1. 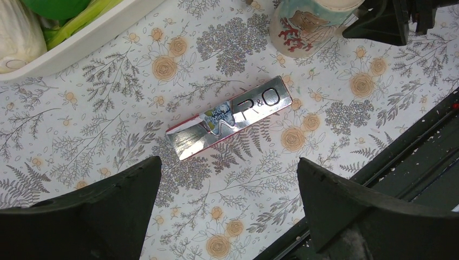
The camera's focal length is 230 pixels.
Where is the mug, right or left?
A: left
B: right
B
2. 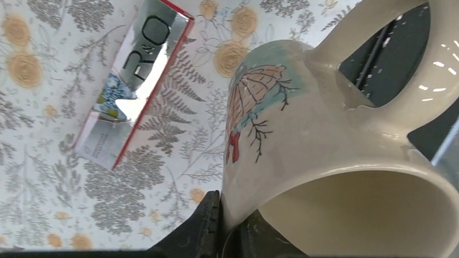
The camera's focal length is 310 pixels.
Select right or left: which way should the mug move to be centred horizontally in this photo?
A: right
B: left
B
